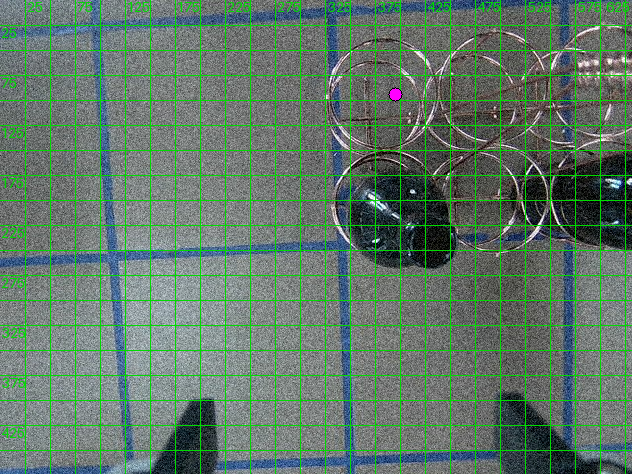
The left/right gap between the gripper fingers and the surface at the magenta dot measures 6.7 centimeters to the right.
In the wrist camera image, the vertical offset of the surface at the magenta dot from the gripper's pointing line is 17.6 centimeters up.
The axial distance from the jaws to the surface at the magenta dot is 33.0 centimeters.
